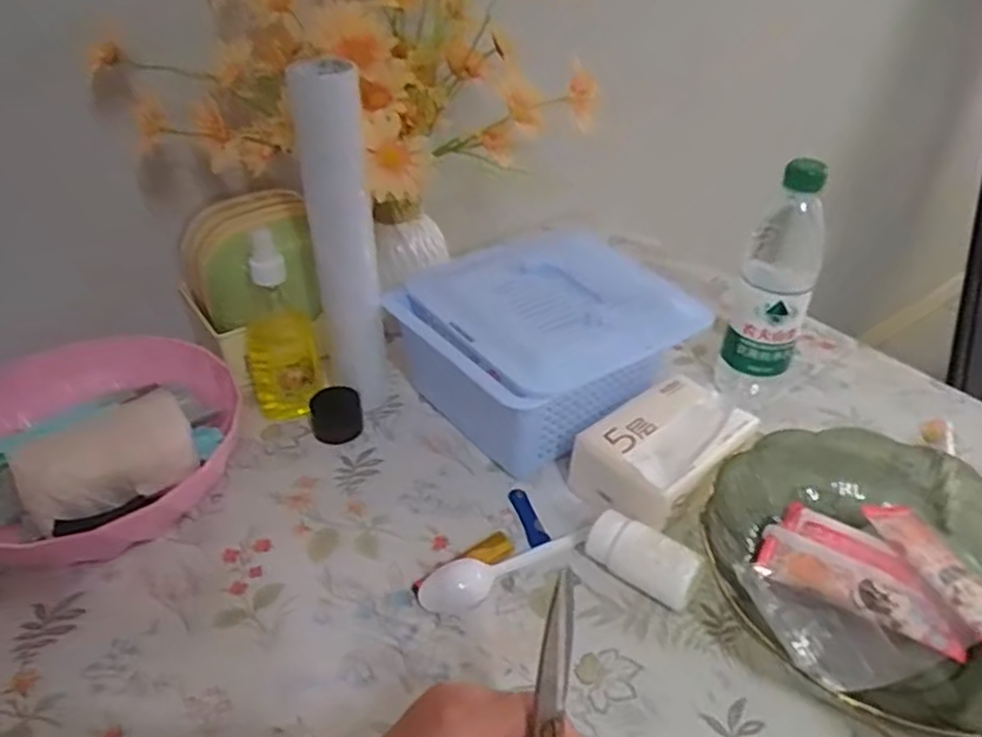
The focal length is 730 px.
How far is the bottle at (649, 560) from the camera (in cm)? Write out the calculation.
Edge pixels: (590, 528), (691, 586)
Real size ≈ 8.4 cm
Size in pixels = √((691 - 590)² + (586 - 528)²) = 116 px
Distance from the camera = focal length · real size / size in pixels = 730 · 8.4 / 116 = 52.9 cm
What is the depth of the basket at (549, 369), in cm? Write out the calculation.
Edge pixels: (430, 405), (622, 253)
Real size ≈ 22.2 cm
Size in pixels = √((622 - 430)² + (405 - 253)²) = 245 px
Distance from the camera = focal length · real size / size in pixels = 730 · 22.2 / 245 = 66.1 cm
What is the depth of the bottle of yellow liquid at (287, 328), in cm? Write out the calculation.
Edge pixels: (253, 231), (296, 418)
Real size ≈ 16.7 cm
Size in pixels = √((296 - 253)² + (418 - 231)²) = 192 px
Distance from the camera = focal length · real size / size in pixels = 730 · 16.7 / 192 = 63.5 cm
